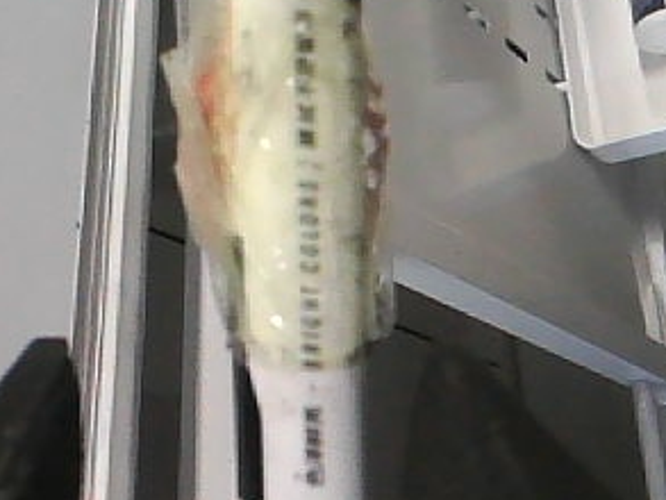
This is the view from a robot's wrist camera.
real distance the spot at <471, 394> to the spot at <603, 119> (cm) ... 51.0
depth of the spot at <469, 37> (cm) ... 50.5
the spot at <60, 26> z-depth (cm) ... 31.6
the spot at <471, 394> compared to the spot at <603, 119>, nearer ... spot at <471, 394>
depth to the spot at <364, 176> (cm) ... 11.7
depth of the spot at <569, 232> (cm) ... 55.1
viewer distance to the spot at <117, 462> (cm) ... 25.4
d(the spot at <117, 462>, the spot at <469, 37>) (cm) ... 30.9
